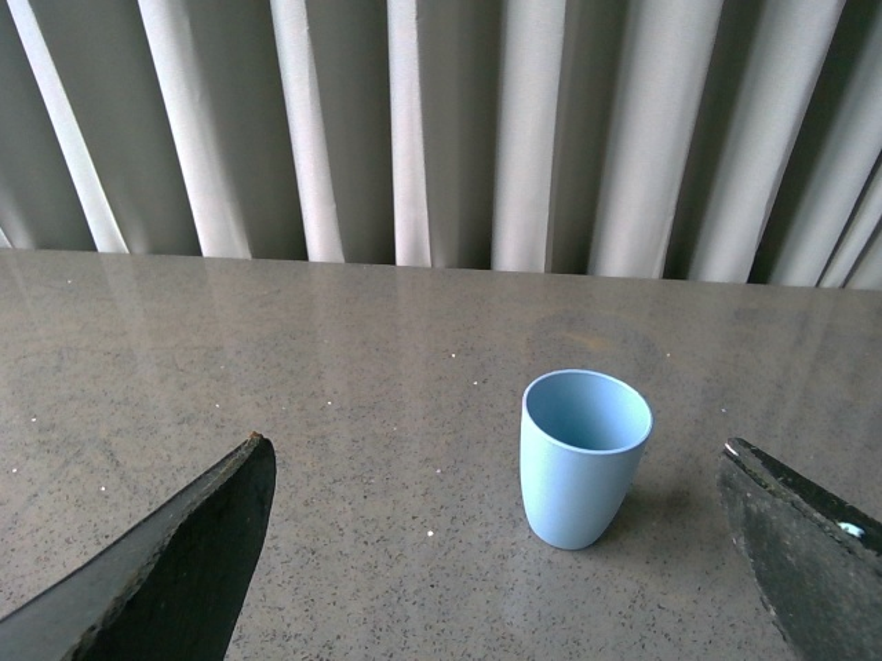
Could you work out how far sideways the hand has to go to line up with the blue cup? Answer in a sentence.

I'd say 9.2 centimeters right.

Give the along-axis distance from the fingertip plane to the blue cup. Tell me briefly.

22.1 centimeters more.

